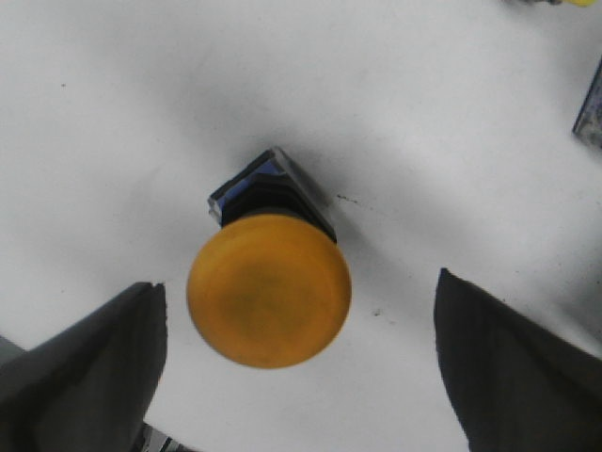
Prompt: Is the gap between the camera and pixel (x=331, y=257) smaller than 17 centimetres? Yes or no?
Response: Yes

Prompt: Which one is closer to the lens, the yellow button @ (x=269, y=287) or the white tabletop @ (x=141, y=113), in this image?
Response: The yellow button

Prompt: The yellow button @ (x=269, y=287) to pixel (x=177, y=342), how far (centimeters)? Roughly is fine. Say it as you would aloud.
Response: Eleven centimetres

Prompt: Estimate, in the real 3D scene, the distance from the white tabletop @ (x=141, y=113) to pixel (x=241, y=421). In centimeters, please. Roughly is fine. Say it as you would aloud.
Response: Fourteen centimetres

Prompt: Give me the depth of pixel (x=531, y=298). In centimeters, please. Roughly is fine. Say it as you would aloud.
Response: Twenty centimetres

